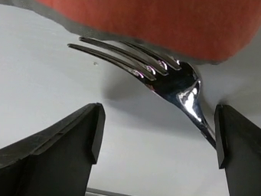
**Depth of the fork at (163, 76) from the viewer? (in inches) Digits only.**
5.4

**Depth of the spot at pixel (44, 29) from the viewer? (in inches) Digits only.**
5.3

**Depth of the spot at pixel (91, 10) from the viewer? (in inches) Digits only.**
3.7

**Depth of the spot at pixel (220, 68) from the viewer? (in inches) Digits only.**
5.0

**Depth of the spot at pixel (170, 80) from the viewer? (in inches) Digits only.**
5.4

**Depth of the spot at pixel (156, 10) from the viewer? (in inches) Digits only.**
3.3

